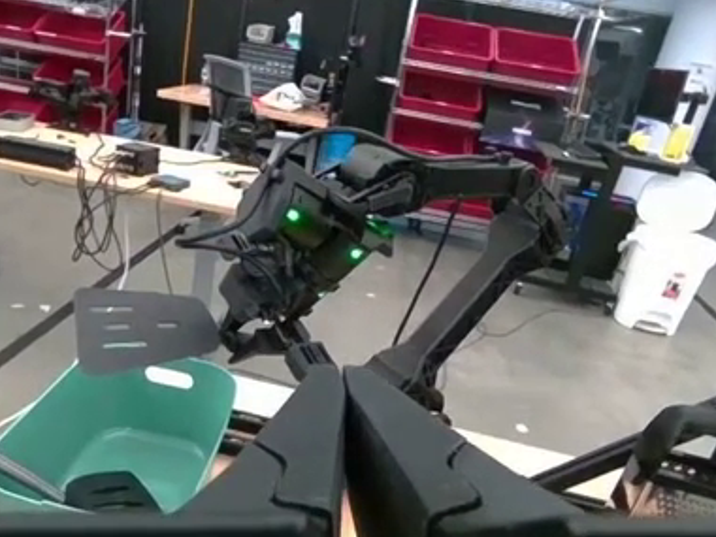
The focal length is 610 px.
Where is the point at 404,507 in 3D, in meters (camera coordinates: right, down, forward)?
(0.005, 0.026, 0.067)

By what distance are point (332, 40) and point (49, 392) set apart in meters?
4.384

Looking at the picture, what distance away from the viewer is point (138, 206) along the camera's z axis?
3.724 metres

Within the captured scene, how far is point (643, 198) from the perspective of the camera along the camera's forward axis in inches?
144.99

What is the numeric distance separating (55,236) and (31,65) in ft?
6.296

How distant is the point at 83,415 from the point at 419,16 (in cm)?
405.9

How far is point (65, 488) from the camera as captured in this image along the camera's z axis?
2.036 ft

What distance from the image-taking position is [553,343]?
3.418m

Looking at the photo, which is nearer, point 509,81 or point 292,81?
point 509,81

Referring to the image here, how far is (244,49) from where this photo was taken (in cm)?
459.4

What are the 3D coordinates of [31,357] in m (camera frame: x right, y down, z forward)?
(-1.316, 0.355, 2.304)

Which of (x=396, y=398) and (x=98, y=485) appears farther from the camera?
(x=98, y=485)

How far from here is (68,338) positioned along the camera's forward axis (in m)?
2.477

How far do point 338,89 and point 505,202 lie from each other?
3.503 meters

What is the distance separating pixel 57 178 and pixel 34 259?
4.396 feet

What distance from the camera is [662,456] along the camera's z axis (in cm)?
59.1

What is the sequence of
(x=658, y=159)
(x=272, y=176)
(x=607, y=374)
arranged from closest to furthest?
(x=272, y=176)
(x=607, y=374)
(x=658, y=159)

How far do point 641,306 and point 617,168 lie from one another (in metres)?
0.810

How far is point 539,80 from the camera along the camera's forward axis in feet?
13.508

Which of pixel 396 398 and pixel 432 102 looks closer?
pixel 396 398

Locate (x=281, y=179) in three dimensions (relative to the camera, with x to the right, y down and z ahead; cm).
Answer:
(-7.0, -7.9, 54.4)

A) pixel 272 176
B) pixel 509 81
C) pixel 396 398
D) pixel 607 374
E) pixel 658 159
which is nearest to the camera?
pixel 396 398

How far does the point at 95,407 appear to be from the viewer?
2.278 ft
